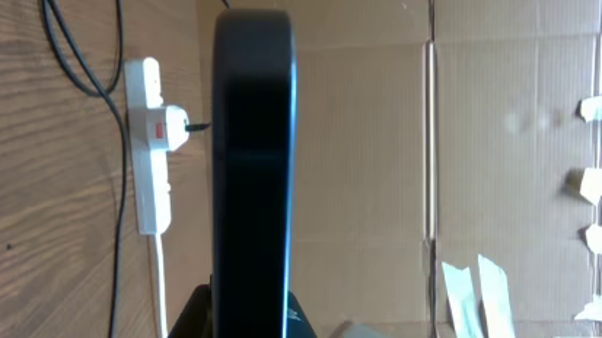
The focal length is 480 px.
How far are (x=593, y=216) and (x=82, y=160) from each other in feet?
3.10

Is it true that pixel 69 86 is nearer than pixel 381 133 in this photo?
Yes

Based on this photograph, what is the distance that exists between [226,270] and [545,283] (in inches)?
42.24

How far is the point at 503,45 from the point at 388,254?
45.6 cm

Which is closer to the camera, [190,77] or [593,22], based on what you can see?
[190,77]

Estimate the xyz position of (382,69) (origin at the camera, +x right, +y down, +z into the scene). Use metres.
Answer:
(0.154, -0.193, 0.922)

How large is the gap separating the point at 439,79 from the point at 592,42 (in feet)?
0.91

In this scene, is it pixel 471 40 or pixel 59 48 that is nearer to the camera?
pixel 59 48

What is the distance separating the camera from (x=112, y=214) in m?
0.47

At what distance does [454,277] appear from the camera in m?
0.99

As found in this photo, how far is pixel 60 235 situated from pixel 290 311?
1.138ft

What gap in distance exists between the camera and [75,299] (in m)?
0.39

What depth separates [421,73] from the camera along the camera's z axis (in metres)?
0.92

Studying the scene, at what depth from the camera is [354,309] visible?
1.01m

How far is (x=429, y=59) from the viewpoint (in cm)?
91.8

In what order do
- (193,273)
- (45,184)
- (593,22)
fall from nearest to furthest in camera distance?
1. (45,184)
2. (193,273)
3. (593,22)

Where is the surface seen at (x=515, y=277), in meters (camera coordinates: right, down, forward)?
(0.420, 0.213, 0.994)

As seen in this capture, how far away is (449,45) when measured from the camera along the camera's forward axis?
914mm

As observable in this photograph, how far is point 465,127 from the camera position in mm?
941

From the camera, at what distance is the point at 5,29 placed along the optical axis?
0.30 m

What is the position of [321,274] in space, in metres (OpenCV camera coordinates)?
(0.038, 0.216, 0.996)

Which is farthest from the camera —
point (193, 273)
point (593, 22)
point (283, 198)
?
point (593, 22)

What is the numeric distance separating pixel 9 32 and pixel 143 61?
214 mm
